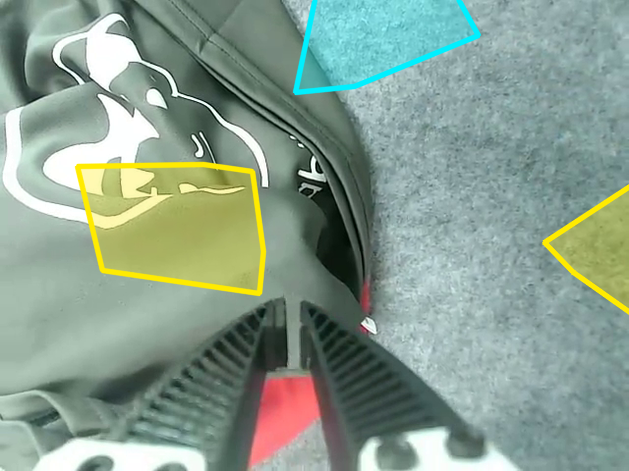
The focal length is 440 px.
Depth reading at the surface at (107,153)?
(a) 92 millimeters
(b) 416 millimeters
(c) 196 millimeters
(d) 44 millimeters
(c) 196 millimeters
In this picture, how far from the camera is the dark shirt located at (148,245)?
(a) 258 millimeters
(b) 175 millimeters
(b) 175 millimeters
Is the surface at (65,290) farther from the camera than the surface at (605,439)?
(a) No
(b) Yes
(a) No
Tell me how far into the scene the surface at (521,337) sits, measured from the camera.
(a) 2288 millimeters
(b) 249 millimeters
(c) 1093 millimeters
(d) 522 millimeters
(b) 249 millimeters
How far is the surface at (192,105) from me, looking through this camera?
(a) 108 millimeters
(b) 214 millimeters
(b) 214 millimeters
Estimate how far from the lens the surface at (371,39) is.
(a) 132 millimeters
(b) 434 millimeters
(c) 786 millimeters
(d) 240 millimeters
(d) 240 millimeters
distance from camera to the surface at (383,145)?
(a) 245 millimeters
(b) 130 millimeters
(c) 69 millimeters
(a) 245 millimeters
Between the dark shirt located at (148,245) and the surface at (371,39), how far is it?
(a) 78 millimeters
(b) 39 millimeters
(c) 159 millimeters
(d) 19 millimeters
(c) 159 millimeters
